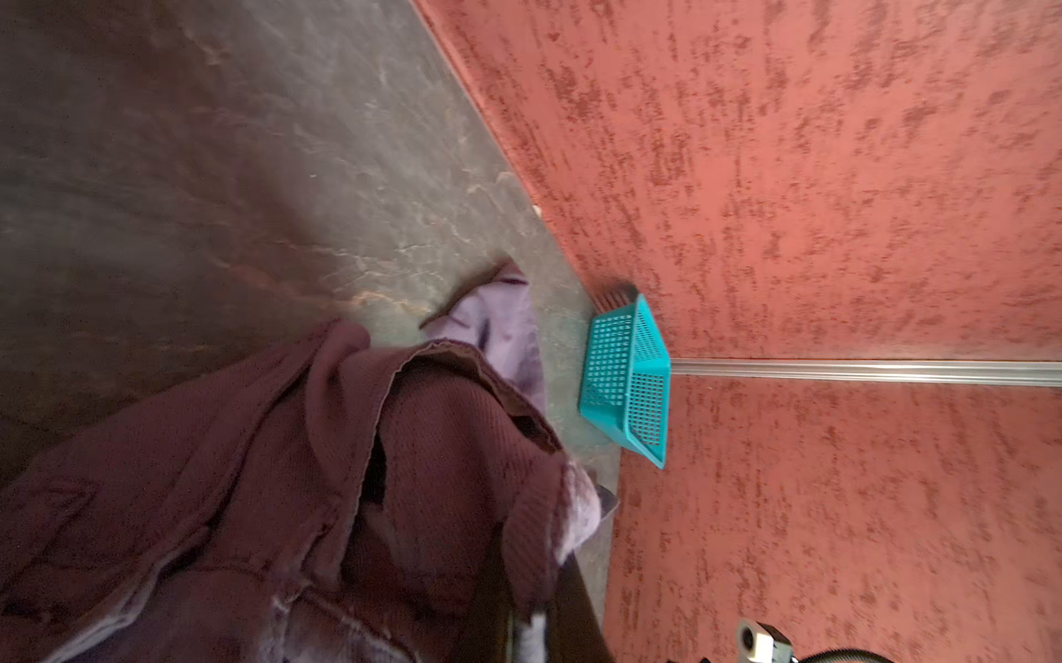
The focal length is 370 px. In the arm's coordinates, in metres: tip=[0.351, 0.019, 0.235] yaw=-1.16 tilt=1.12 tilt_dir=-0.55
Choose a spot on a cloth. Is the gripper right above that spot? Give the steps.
Cloth: at (204, 528)
Going straight down, the gripper lands at: (232, 454)
Error right in the image: about -0.010 m
Error up in the image: about -0.028 m
Image right, in the arm's axes = (cos(yaw), sin(yaw)) = (cos(-1.16), sin(-1.16)) = (0.399, -0.917)
Image up, in the arm's axes = (-sin(yaw), cos(yaw)) = (0.917, 0.399)
Move = error right * image right + error up * image up = -0.010 * (0.399, -0.917) + (-0.028) * (0.917, 0.399) = (-0.030, -0.002) m
Target = tip + move = (0.351, 0.019) + (-0.030, -0.002) = (0.321, 0.017) m
Distance to move = sqrt((-0.030)^2 + (-0.002)^2) = 0.030 m
Lined up (within 0.02 m)? 0.030 >= 0.02, so no
